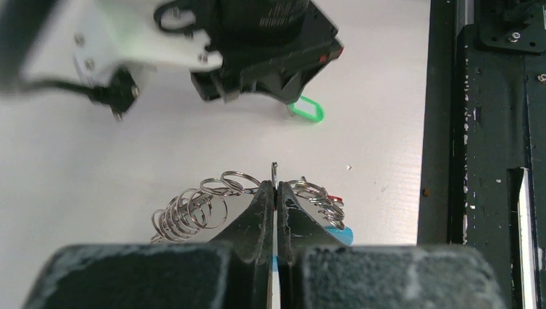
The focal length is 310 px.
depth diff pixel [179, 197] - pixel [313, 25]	10cm
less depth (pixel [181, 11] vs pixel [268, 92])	Pixel [181, 11]
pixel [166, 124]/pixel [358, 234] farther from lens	Pixel [166, 124]
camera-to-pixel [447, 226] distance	29cm
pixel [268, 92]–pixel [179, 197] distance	14cm
